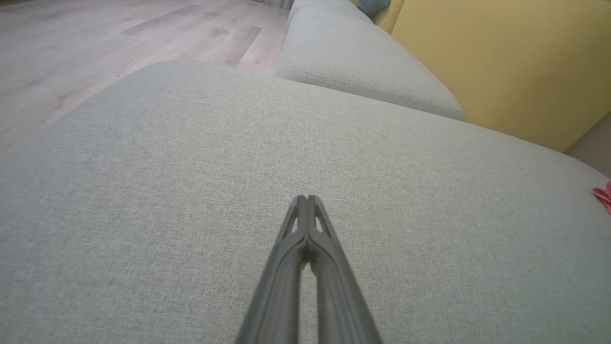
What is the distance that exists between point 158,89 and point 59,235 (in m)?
0.228

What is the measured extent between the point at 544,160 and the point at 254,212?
55.2cm

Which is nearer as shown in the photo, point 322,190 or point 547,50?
point 322,190

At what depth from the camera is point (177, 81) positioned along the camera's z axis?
339mm

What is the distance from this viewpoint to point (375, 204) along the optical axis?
0.235 m

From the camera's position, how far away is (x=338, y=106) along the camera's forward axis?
0.376 metres

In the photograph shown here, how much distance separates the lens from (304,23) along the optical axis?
0.950m

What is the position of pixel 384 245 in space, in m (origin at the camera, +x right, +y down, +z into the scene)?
(0.071, 0.056, 0.208)

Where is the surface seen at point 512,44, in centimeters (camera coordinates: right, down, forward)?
(56.9, -37.7, 60.6)

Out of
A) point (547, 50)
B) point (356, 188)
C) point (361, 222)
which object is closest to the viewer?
point (361, 222)

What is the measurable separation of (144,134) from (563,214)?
532 millimetres

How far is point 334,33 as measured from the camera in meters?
0.843

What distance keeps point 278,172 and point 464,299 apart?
200mm

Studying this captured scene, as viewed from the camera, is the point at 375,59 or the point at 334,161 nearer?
the point at 334,161

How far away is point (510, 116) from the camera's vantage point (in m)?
0.615

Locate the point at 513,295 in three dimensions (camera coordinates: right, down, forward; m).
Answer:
(0.190, 0.103, 0.203)

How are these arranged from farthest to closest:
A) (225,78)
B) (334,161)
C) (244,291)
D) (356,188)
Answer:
(225,78) → (334,161) → (356,188) → (244,291)

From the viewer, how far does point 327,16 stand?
3.592ft

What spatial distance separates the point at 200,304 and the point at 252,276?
0.037 meters

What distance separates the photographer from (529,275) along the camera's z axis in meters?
0.220

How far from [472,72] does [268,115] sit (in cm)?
76.6

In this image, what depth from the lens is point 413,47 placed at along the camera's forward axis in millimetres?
1121
